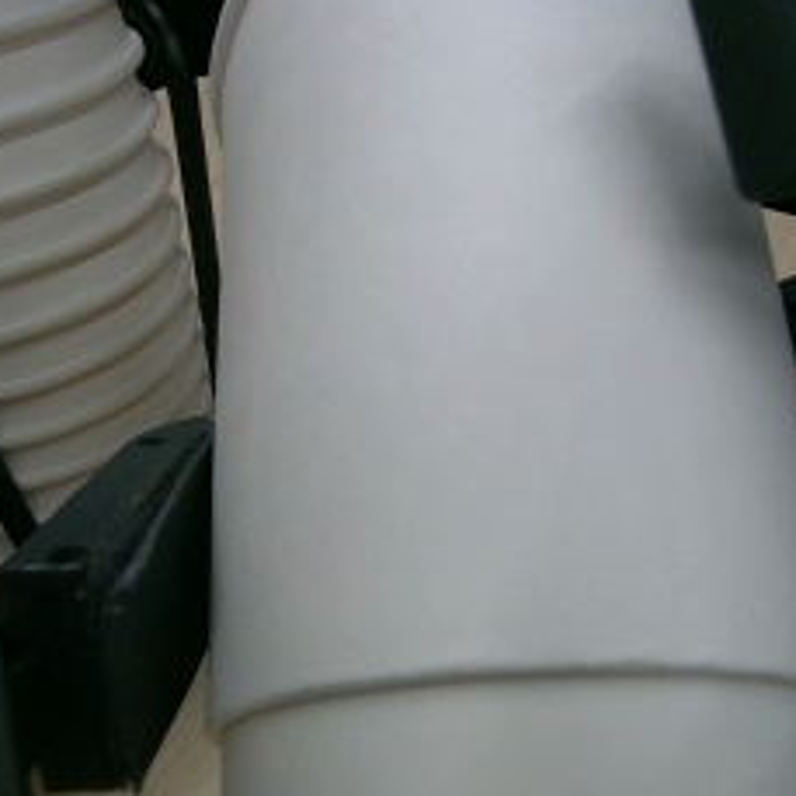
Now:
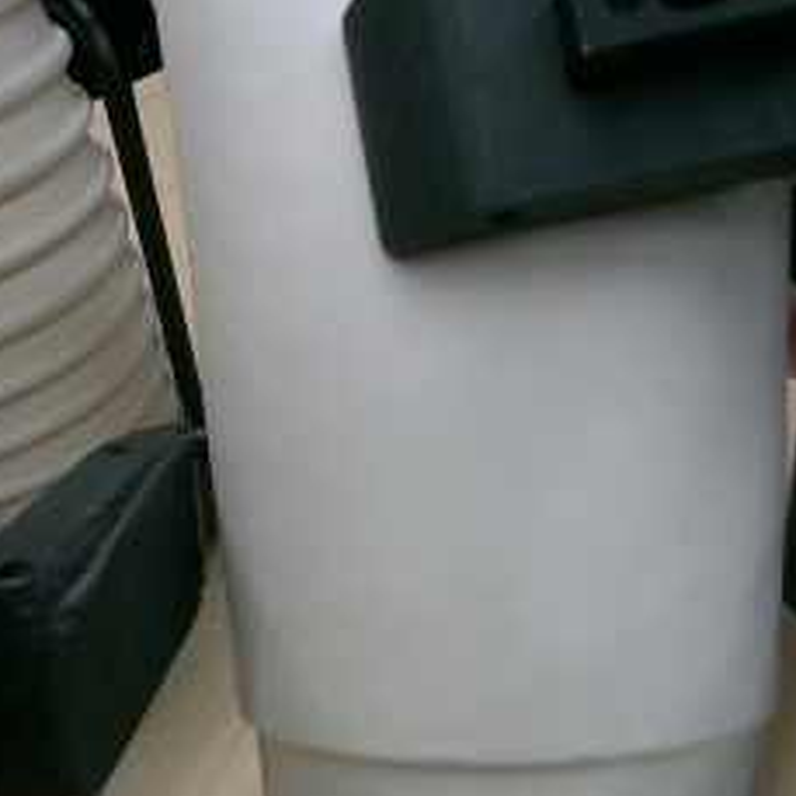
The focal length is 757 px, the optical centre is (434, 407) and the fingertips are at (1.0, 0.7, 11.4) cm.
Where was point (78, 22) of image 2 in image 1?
[151, 25]
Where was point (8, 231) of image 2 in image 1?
[79, 220]
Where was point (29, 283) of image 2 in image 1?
[93, 270]
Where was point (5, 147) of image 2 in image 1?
[80, 140]
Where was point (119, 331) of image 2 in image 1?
[167, 325]
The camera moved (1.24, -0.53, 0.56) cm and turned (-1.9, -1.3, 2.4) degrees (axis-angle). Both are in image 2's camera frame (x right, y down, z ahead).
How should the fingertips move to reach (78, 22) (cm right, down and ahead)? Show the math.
Match in image 1: (151, 25)
Lens distortion: small
Without the rotation = (151, 25) rotated by (1.9, 1.3, -2.4) degrees = (149, 8)
Disparity in x = 149 - 78 = 71 px
Pixels from centre = 149 - 434 = -285 px
Depth = (focal length × move right - pixels from centre × move ahead) / disparity = (757 × 1.24 - (-285) × 0.56) / 71 = (938.68 - (-159.6)) / 71 = 1098.28 / 71 = 15.5 cm
Right of the camera ≈ -7.4 cm
Down from the camera ≈ -8.0 cm
Offset = (right, down, depth) - fingertips = (-7.4, -8.0, 15.5) - (1.0, 0.7, 11.4) = (-8.4, -8.7, 4.1) cm
Is that point where the fingertips would close? no
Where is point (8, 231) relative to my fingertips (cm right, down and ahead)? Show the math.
Match in image 1: (79, 220)
Lens distortion: small
Without the rotation = (79, 220) rotated by (1.9, 1.3, -2.4) degrees = (89, 210)
Disparity in x = 89 - 8 = 81 px
Pixels from centre = 89 - 434 = -345 px
Depth = (focal length × move right - pixels from centre × move ahead) / disparity = (757 × 1.24 - (-345) × 0.56) / 81 = (938.68 - (-193.2)) / 81 = 1131.88 / 81 = 14.0 cm
Right of the camera = (x - centre x) × depth / focal length = (8 - 434) × 14.0 / 757 = -7.9 cm
Down from the camera = (y - centre y) × depth / focal length = (231 - 407) × 14.0 / 757 = -3.3 cm
Offset = (right, down, depth) - fingertips = (-7.9, -3.3, 14.0) - (1.0, 0.7, 11.4) = (-8.9, -4.0, 2.6) cm
Is that point where the fingertips would close? no
